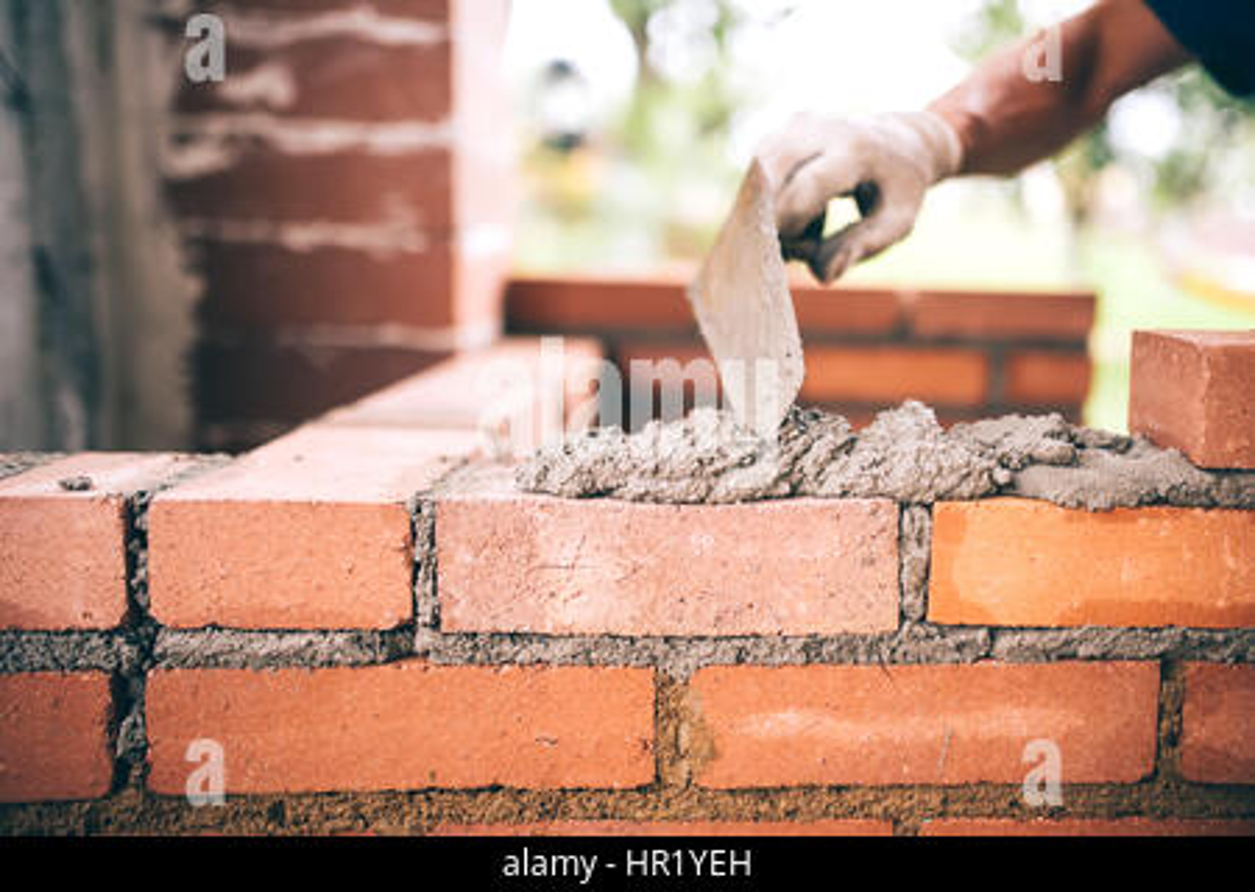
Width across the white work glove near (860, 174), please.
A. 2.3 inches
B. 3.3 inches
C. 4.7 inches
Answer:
C
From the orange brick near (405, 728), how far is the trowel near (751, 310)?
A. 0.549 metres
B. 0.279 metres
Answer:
B
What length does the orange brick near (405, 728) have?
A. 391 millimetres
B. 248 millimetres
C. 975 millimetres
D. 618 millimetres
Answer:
B
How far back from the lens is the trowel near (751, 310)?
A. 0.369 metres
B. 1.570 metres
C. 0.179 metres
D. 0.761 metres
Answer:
D
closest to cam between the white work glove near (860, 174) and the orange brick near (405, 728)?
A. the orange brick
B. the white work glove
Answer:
A
